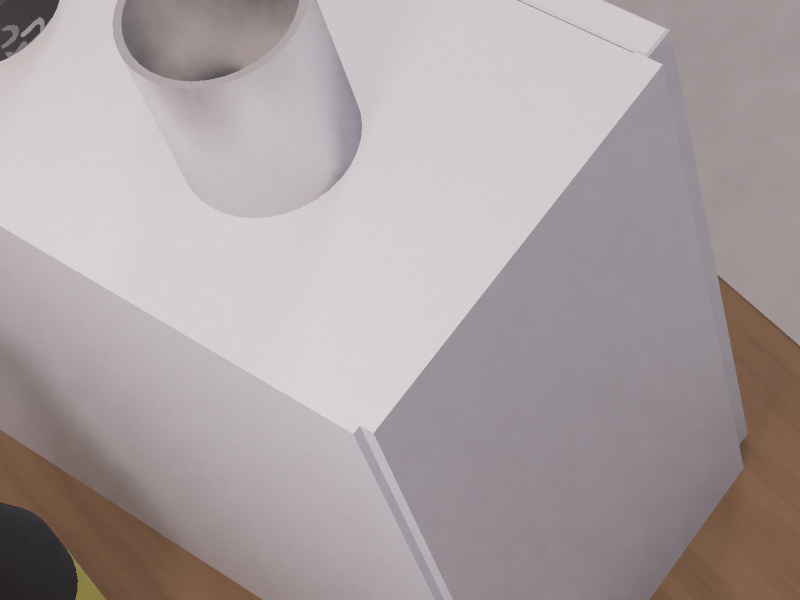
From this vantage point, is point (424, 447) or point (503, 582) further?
point (503, 582)

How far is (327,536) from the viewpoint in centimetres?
87.9

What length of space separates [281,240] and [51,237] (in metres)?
0.085

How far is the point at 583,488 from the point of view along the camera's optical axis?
90.2 cm

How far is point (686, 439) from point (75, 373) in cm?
25.6

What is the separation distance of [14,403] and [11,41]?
0.861 ft

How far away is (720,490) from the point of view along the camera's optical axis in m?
1.031

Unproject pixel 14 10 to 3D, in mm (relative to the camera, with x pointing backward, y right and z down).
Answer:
(-838, -140, -105)

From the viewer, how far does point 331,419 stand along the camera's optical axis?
2.452 ft

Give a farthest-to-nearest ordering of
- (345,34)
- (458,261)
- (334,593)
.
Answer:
(334,593) > (345,34) > (458,261)

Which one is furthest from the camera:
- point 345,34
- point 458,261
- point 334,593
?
point 334,593

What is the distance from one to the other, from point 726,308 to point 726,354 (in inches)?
4.26

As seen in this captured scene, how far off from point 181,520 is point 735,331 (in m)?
0.272

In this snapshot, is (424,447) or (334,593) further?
(334,593)

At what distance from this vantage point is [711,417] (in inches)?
38.64

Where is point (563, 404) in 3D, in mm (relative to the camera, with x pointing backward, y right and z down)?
(-851, 60, 39)

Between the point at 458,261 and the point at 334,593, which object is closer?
the point at 458,261

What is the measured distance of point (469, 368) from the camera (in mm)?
776

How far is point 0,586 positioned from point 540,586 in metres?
0.213

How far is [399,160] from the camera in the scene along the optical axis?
796mm

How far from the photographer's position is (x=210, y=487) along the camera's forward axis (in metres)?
0.941

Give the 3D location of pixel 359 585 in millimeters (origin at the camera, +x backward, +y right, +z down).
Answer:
(-911, -16, 113)

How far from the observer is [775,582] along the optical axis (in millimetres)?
1011
